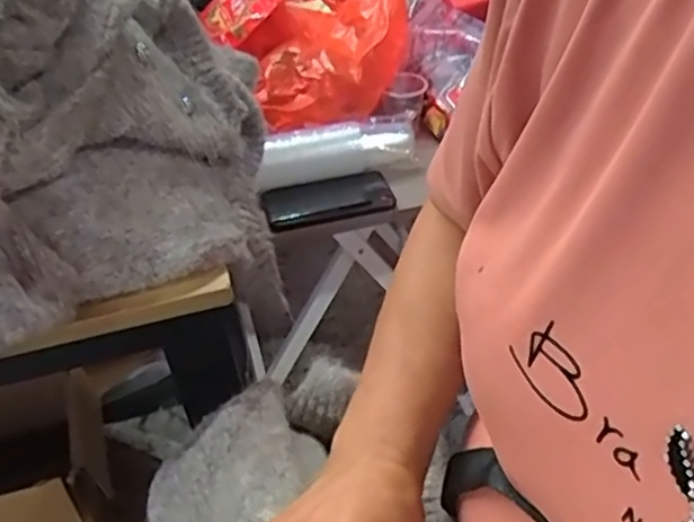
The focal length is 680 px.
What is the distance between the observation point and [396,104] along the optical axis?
925 mm

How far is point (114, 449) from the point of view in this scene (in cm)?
116.8

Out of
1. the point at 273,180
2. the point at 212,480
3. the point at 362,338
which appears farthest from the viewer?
the point at 362,338

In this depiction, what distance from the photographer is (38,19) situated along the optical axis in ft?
1.368

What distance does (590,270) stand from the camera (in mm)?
225

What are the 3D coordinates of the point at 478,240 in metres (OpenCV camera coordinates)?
(0.057, -0.009, 0.295)

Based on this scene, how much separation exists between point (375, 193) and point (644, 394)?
0.674 m

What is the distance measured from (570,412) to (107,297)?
331 mm

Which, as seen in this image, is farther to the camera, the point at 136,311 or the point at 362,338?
the point at 362,338

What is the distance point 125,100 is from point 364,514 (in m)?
0.322

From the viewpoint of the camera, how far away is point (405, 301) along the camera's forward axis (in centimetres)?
40.1

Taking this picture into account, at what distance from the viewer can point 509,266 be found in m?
0.265

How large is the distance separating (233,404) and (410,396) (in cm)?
16.4

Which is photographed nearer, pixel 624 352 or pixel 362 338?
pixel 624 352

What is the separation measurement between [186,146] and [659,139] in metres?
0.383

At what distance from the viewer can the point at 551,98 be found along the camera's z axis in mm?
248

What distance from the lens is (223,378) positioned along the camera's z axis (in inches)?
49.73

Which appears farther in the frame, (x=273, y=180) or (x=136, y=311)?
(x=273, y=180)

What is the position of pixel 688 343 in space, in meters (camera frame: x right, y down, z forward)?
(0.101, 0.024, 0.200)

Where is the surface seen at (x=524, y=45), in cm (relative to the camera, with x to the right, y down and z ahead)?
(7.1, -8.6, 26.3)

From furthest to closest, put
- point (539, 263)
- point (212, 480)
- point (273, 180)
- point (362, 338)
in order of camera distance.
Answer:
1. point (362, 338)
2. point (273, 180)
3. point (212, 480)
4. point (539, 263)

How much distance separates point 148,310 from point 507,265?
286mm

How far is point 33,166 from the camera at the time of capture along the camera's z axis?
0.421 meters
